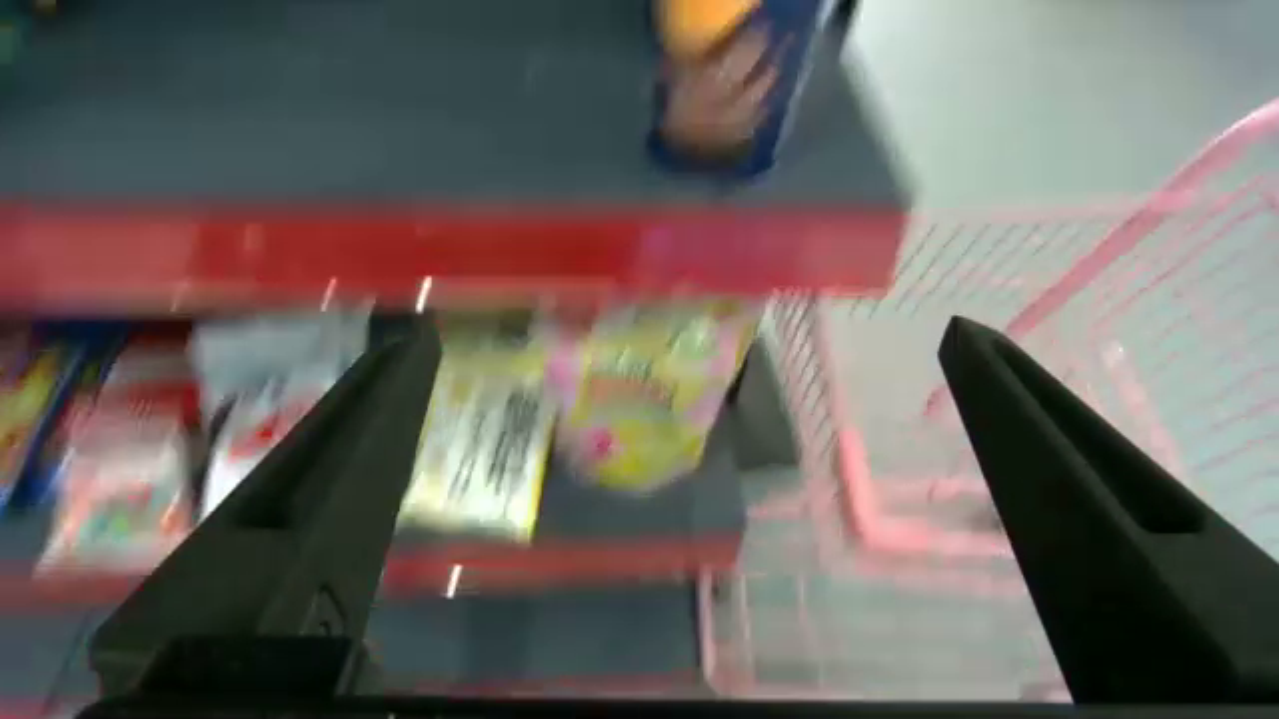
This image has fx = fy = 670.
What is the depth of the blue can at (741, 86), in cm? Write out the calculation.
Real size ≈ 5.5 cm
Edges: (658, 83), (796, 89)
Apparent size = √((796 - 658)² + (89 - 83)²) = 138 px
Depth = focal length × real size / apparent size = 670 × 5.5 / 138 = 26.7 cm
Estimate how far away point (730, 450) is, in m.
0.70
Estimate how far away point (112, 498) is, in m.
0.62
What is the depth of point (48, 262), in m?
0.29
